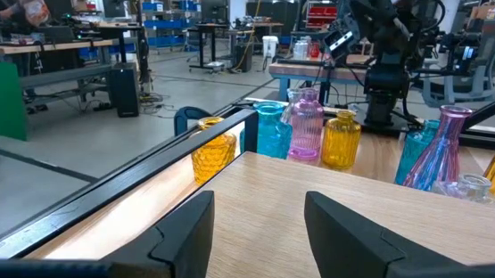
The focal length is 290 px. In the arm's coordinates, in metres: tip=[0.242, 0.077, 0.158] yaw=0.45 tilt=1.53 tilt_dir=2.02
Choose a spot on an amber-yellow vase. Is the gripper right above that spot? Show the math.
Amber-yellow vase: at (341, 138)
Spot straight below the gripper: (261, 261)
Gap right in the picture ≈ 0.169 m
Gap up in the picture ≈ 0.384 m
Picture right, in the arm's axes = (cos(yaw), sin(yaw)) = (cos(0.45), sin(0.45)) = (0.900, 0.435)
Picture up, in the arm's axes = (-sin(yaw), cos(yaw)) = (-0.435, 0.900)
Move = gap right * picture right + gap up * picture up = 0.169 * (0.900, 0.435) + 0.384 * (-0.435, 0.900) = (-0.015, 0.419) m
New position = tip + move = (0.242, 0.077) + (-0.015, 0.419) = (0.227, 0.496) m
Length of the move = sqrt((-0.015)^2 + 0.419^2) = 0.419 m
Lined up (within 0.02 m)? 0.419 >= 0.02, so no
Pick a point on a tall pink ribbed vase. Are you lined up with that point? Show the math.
Tall pink ribbed vase: at (436, 166)
Spot straight below the gripper: (261, 261)
Gap right in the picture ≈ 0.249 m
Gap up in the picture ≈ 0.247 m
Picture right, in the arm's axes = (cos(yaw), sin(yaw)) = (cos(0.45), sin(0.45)) = (0.900, 0.435)
Picture up, in the arm's axes = (-sin(yaw), cos(yaw)) = (-0.435, 0.900)
Move = gap right * picture right + gap up * picture up = 0.249 * (0.900, 0.435) + 0.247 * (-0.435, 0.900) = (0.117, 0.331) m
New position = tip + move = (0.242, 0.077) + (0.117, 0.331) = (0.359, 0.408) m
Length of the move = sqrt(0.117^2 + 0.331^2) = 0.351 m
Lined up (within 0.02 m)? 0.351 >= 0.02, so no
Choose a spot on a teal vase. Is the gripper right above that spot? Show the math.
Teal vase: at (274, 130)
Spot straight below the gripper: (261, 261)
Gap right in the picture ≈ 0.041 m
Gap up in the picture ≈ 0.304 m
Picture right, in the arm's axes = (cos(yaw), sin(yaw)) = (cos(0.45), sin(0.45)) = (0.900, 0.435)
Picture up, in the arm's axes = (-sin(yaw), cos(yaw)) = (-0.435, 0.900)
Move = gap right * picture right + gap up * picture up = 0.041 * (0.900, 0.435) + 0.304 * (-0.435, 0.900) = (-0.095, 0.291) m
New position = tip + move = (0.242, 0.077) + (-0.095, 0.291) = (0.147, 0.368) m
Length of the move = sqrt((-0.095)^2 + 0.291^2) = 0.306 m
Lined up (within 0.02 m)? 0.306 >= 0.02, so no
